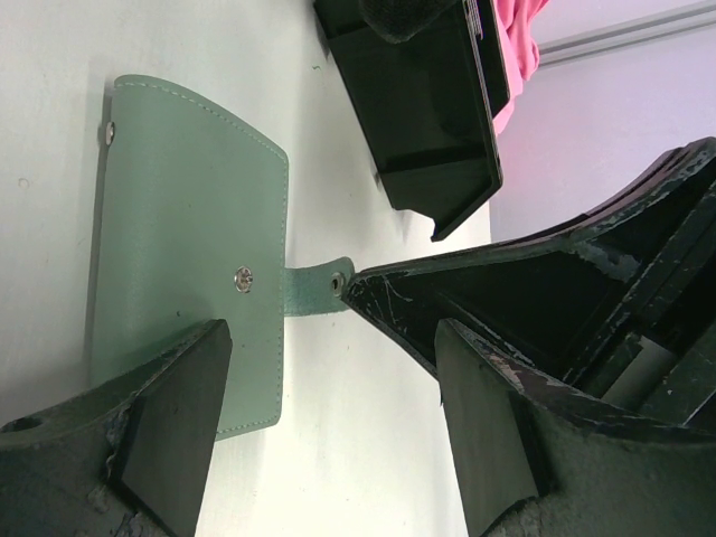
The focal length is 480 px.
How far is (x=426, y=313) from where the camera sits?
0.557ft

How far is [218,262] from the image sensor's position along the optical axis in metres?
0.152

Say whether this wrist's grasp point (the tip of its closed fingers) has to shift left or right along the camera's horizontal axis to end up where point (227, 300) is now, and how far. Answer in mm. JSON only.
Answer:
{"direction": "left", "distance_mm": 34}

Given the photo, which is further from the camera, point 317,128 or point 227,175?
point 317,128

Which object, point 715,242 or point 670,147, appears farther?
point 670,147

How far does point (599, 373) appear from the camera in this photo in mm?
136

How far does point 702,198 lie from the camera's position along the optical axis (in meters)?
0.127

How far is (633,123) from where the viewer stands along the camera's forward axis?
2.337 feet

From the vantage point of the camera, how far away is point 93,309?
12.7 centimetres

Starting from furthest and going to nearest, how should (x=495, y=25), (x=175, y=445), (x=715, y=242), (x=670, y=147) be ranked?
(x=670, y=147) → (x=495, y=25) → (x=715, y=242) → (x=175, y=445)

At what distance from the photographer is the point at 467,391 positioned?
11.3cm

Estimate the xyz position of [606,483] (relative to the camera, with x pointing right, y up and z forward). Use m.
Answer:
(0.029, -0.025, 0.057)

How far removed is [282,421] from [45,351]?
109mm

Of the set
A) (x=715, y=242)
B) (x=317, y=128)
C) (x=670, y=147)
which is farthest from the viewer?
(x=670, y=147)

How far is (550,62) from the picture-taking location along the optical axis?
30.92 inches

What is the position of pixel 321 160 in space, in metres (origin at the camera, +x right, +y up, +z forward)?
(-0.020, 0.057, 0.255)

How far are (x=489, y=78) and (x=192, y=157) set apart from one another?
287 millimetres

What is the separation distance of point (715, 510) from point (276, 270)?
0.151m

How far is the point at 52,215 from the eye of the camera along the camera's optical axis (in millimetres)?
118

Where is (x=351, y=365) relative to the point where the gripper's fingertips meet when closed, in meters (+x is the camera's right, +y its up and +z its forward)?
(0.005, -0.035, 0.119)

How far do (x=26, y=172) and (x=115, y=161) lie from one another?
0.071ft

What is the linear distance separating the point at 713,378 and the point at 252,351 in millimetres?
132

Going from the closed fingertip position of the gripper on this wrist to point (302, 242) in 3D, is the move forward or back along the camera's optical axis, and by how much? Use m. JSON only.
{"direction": "forward", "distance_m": 0.081}

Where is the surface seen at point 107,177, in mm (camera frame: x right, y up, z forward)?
(-68, 25, 128)

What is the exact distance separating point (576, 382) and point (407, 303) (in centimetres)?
5.8

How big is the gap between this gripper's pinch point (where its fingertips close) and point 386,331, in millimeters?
35

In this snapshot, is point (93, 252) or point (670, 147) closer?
point (93, 252)
